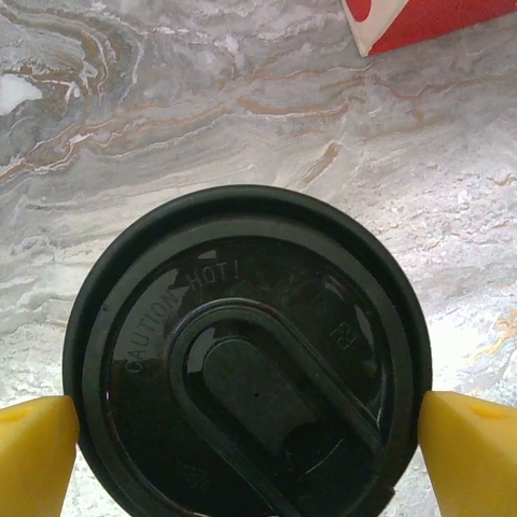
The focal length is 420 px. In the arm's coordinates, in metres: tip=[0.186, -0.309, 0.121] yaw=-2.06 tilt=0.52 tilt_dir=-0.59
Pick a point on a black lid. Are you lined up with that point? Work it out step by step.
Black lid: pixel (248, 358)
Where the gripper would land: (246, 418)
Error right in the image: about 0.001 m
Error up in the image: about 0.014 m
Image right, in the arm's axes = (cos(yaw), sin(yaw)) = (cos(-2.06), sin(-2.06)) = (-0.470, -0.883)
Image up, in the arm's axes = (-sin(yaw), cos(yaw)) = (0.883, -0.470)
Move = error right * image right + error up * image up = 0.001 * (-0.470, -0.883) + 0.014 * (0.883, -0.470) = (0.012, -0.007) m
Target = tip + move = (0.186, -0.309) + (0.012, -0.007) = (0.198, -0.316) m
Distance to move = sqrt(0.012^2 + (-0.007)^2) = 0.014 m
Lined up (within 0.02 m)? 0.014 < 0.02, so yes
